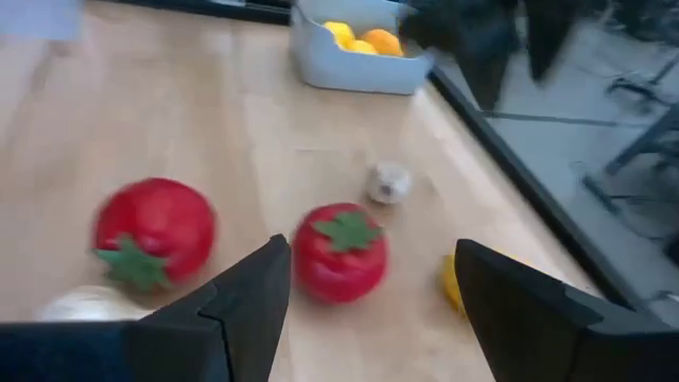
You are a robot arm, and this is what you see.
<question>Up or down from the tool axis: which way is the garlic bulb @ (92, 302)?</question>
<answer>In the gripper's frame, the vertical direction toward the garlic bulb @ (92, 302) is down.</answer>
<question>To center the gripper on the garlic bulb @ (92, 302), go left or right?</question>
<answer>To bring the tool in line with the garlic bulb @ (92, 302), nudge it left.</answer>
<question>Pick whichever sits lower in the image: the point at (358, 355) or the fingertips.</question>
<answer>The point at (358, 355) is lower in the image.</answer>
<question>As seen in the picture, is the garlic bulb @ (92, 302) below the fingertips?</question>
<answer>Yes.</answer>
